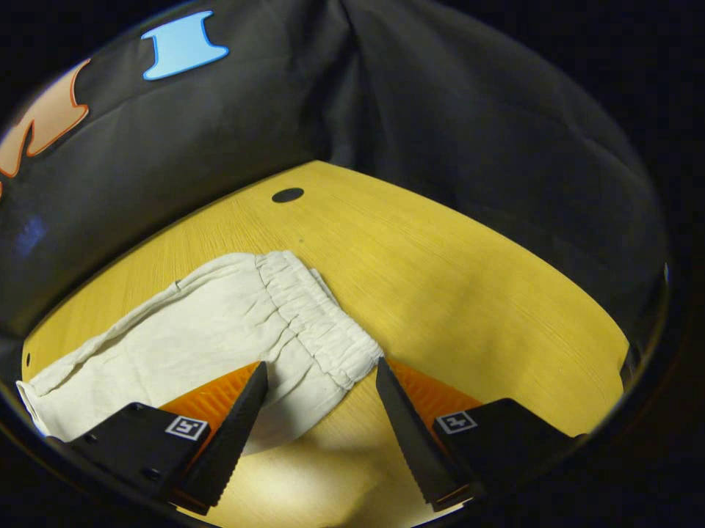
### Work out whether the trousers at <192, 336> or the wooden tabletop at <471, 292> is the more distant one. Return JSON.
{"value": "wooden tabletop"}

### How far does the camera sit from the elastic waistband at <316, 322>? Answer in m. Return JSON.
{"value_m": 0.161}

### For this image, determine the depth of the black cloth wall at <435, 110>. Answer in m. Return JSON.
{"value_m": 0.468}

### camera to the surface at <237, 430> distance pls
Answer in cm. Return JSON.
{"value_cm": 6.7}

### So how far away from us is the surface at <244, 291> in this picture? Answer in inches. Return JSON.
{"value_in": 7.2}

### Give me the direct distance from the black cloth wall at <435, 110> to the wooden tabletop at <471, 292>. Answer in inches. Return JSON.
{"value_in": 22.7}

